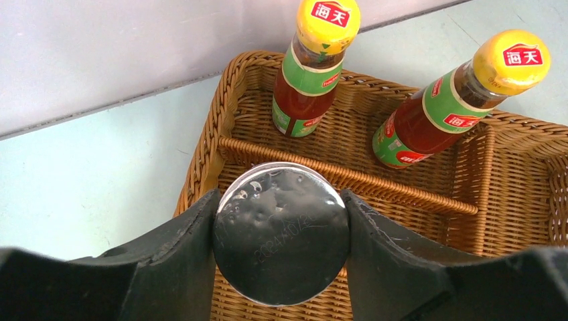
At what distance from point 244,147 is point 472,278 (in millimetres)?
233

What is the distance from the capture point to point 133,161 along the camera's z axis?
0.322 meters

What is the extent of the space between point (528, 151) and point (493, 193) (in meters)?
0.064

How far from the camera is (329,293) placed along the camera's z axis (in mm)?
293

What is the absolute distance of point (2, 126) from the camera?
315 mm

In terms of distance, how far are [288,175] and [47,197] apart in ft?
1.061

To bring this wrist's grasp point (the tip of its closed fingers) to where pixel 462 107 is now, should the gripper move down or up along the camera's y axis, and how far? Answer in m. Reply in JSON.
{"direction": "up", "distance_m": 0.051}

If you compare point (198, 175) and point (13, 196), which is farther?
point (13, 196)

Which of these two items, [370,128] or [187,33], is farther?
[370,128]

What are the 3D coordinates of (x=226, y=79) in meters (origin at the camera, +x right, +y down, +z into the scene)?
(-0.057, -0.080, 0.281)

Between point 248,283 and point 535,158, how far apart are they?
1.250ft

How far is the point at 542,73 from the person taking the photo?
144 mm

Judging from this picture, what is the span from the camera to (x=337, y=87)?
304 mm

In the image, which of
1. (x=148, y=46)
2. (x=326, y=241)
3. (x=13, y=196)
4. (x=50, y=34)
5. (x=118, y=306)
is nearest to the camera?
(x=118, y=306)

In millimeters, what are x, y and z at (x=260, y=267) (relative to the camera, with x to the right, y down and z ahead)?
(-10, 42, 112)

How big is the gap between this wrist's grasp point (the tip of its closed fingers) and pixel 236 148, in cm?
13.0

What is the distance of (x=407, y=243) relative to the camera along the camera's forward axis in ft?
0.261

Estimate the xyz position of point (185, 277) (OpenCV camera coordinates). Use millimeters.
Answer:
(-29, 34, 83)

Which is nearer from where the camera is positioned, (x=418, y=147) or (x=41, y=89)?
(x=418, y=147)

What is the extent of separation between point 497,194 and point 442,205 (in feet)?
0.355

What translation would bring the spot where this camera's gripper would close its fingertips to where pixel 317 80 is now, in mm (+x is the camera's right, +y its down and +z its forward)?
(22, -70, 36)

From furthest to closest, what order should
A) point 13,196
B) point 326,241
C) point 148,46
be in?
point 13,196
point 148,46
point 326,241

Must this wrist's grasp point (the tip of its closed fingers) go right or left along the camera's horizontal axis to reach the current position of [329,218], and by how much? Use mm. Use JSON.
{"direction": "right", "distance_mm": 19}

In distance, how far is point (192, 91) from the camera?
13.51 inches

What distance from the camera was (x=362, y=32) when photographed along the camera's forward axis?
0.374 meters

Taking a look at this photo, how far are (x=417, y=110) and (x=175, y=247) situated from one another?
0.197 metres

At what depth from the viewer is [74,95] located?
30.7cm
